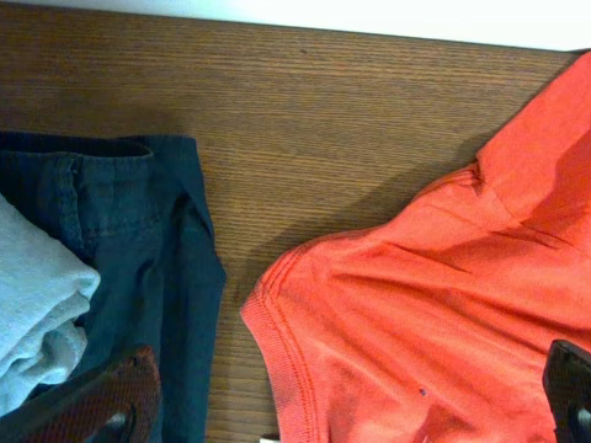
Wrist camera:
- Relative to the gripper, where exactly is the navy garment at (111, 192): left/right, above/below, ahead/behind (metres)?
- Travel 0.114 m to the left, 0.002 m up and 0.104 m forward.
- Robot self-check: advance 0.09 m in gripper direction; still short of the grey garment at (28, 284)?
- no
- gripper to the grey garment at (28, 284): go left or go right?
- Left!
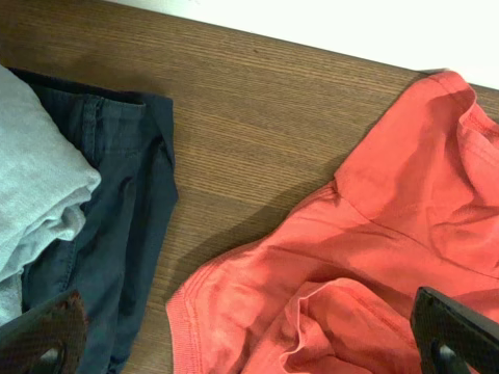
- Relative to the gripper, where exactly is the navy garment at (115, 124): left/right, above/below, ahead/behind (metres)?
- Travel 0.096 m to the left, 0.008 m up and 0.163 m forward.
- Robot self-check: advance 0.12 m in gripper direction; still short of the orange cloth at (439, 213)?
- yes
- gripper to the orange cloth at (439, 213): go left or go right?
- Right!
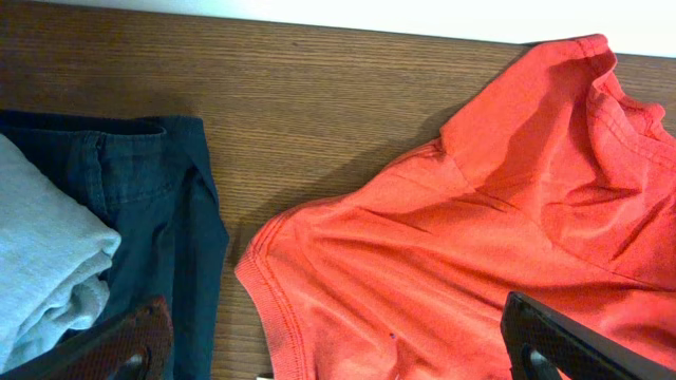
- Relative to the gripper, where exactly is the navy garment at (128, 165): left/right, above/below, ahead/behind (metres)?
- Travel 0.115 m to the left, 0.002 m up and 0.103 m forward.
- Robot self-check: advance 0.02 m in gripper direction; still short of the grey garment at (59, 244)?
- yes
- gripper to the grey garment at (59, 244): go left or go right?
- Left!
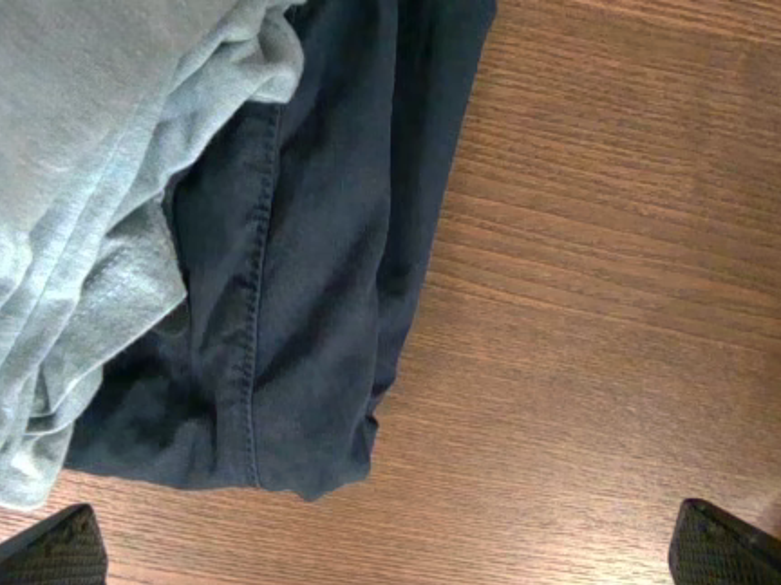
- Relative to the gripper, where exactly is the cloth at (15, 116): left/right, above/below, ahead/behind (metres)?
- Travel 0.077 m to the left, 0.058 m up and 0.055 m forward.
- Robot self-check: advance 0.2 m in gripper direction; still short of the dark navy garment at (235, 403)?
- no
- gripper to the dark navy garment at (235, 403): go left or go right?
- Left!
